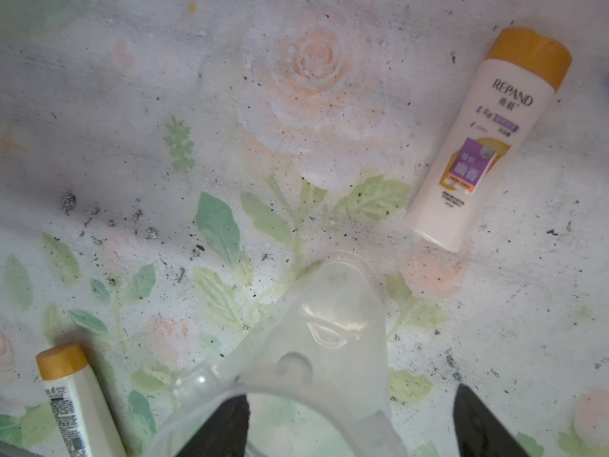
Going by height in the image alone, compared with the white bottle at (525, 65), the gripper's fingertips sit lower.
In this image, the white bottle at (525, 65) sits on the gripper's right.
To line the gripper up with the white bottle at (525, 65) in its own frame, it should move 0.096 m to the right and 0.088 m up.
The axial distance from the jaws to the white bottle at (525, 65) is 0.125 m.
